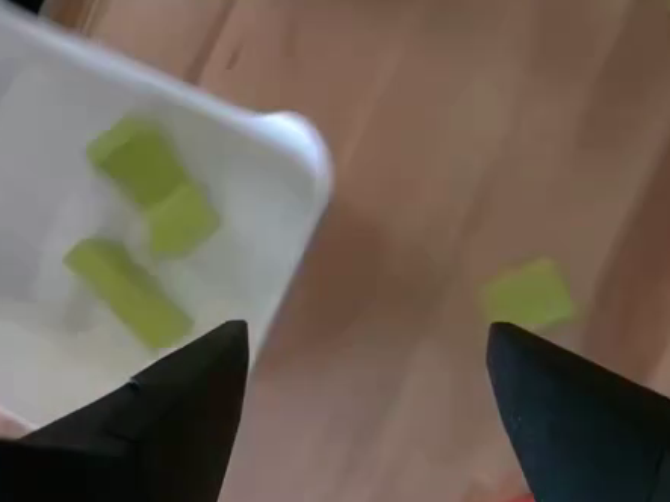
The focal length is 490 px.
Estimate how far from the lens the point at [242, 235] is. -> About 9.7 inches.
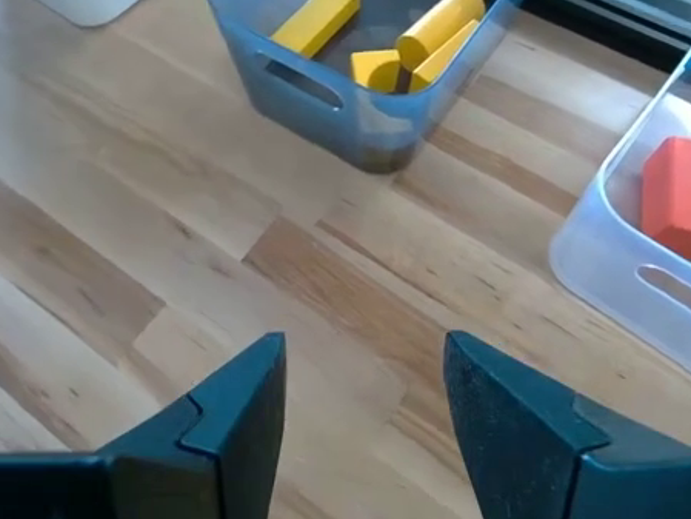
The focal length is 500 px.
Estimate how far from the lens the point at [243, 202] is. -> About 12.1 inches.
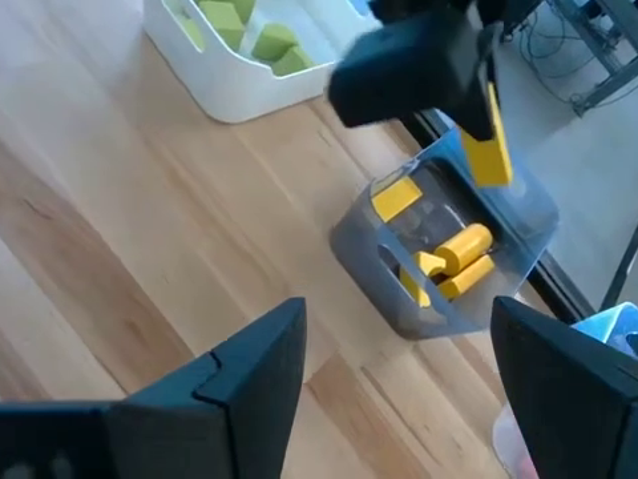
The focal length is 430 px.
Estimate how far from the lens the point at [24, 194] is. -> About 11.3 inches.
